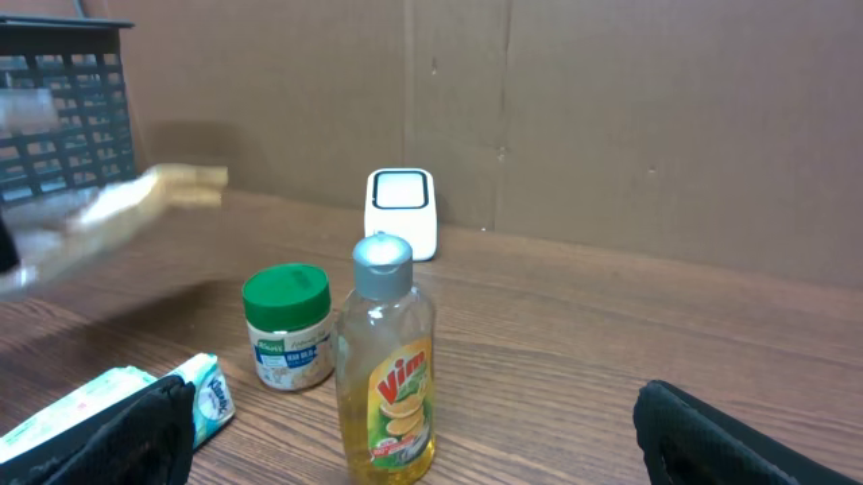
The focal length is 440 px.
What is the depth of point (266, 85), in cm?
73.0
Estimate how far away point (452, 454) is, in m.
0.299
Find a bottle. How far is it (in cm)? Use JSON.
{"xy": [384, 325], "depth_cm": 22.8}
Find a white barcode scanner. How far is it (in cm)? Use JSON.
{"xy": [399, 190], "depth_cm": 58.0}
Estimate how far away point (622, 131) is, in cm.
53.5
